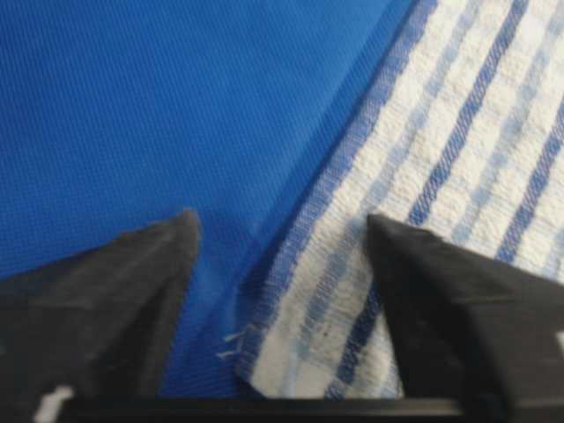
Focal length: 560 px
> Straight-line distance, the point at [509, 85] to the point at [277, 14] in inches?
~3.1 inches
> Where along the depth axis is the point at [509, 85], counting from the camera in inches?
~7.2 inches
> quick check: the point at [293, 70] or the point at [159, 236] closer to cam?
the point at [159, 236]
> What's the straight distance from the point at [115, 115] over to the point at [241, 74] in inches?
~1.6 inches
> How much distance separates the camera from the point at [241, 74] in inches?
~7.0 inches
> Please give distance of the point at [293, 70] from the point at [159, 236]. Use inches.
~2.9 inches
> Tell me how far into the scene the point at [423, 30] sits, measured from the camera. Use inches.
~7.3 inches
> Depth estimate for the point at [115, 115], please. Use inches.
~6.7 inches
